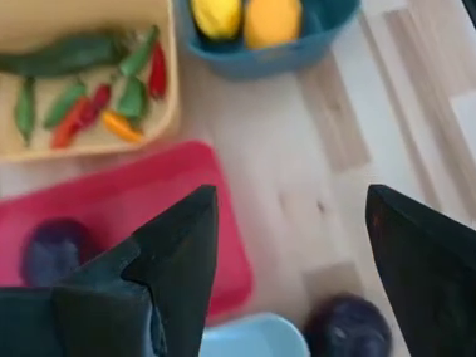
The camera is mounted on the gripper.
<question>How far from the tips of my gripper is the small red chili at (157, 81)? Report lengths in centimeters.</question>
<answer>Around 29.6 cm, I'd say.</answer>
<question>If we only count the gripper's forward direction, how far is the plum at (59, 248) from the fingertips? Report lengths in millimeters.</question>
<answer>157 mm forward.</answer>
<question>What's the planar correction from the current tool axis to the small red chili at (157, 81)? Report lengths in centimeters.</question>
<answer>It's 10.2 cm left and 2.6 cm down.</answer>
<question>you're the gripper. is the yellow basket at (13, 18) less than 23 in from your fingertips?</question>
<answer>yes</answer>
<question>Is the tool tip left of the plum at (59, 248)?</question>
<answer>no</answer>
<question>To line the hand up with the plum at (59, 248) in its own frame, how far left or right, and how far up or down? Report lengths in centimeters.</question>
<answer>It's 15.6 cm left and 12.6 cm down in the gripper's frame.</answer>
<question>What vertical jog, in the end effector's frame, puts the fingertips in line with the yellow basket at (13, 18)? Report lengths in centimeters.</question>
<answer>The gripper should go 3.1 cm up.</answer>
